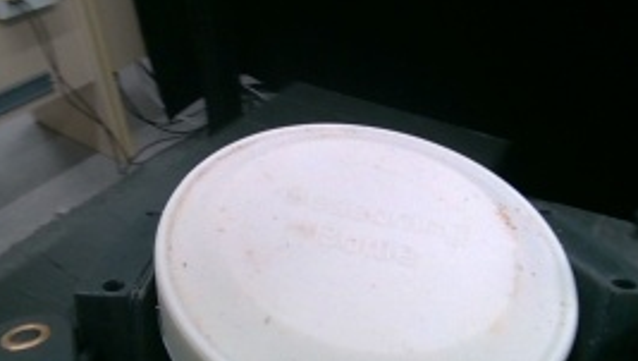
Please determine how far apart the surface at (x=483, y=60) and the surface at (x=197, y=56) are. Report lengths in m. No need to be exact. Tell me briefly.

Somewhere around 0.8m.

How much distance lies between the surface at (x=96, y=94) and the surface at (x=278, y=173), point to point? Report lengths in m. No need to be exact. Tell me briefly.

1.9m or so.

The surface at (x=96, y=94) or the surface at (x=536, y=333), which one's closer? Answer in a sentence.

The surface at (x=536, y=333) is nearer.

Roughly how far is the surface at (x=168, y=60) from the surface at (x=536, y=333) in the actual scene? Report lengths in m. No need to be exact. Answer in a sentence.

The distance is about 1.6m.

